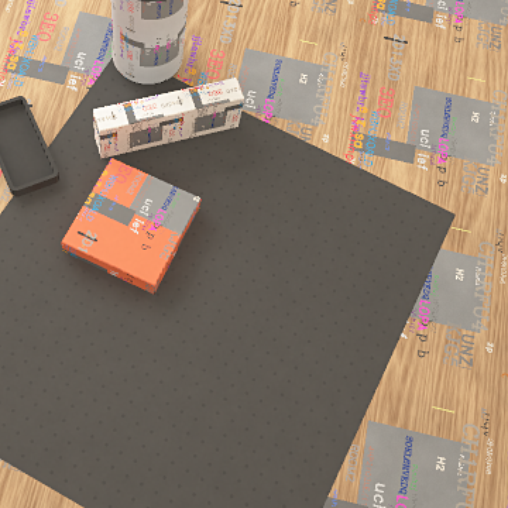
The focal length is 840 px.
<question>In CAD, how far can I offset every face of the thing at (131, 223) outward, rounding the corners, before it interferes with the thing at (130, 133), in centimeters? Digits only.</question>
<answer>1.2</answer>
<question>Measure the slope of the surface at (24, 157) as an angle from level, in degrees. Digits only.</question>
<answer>0</answer>
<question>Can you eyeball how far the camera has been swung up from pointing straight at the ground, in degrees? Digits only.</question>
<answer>25</answer>
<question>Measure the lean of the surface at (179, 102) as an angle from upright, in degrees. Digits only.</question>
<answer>90</answer>
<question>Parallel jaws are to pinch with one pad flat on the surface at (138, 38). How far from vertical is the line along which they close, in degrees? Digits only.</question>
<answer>90</answer>
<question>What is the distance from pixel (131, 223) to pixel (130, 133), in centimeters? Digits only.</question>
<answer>8.2</answer>
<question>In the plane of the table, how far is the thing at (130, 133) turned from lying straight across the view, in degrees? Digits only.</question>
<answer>19</answer>
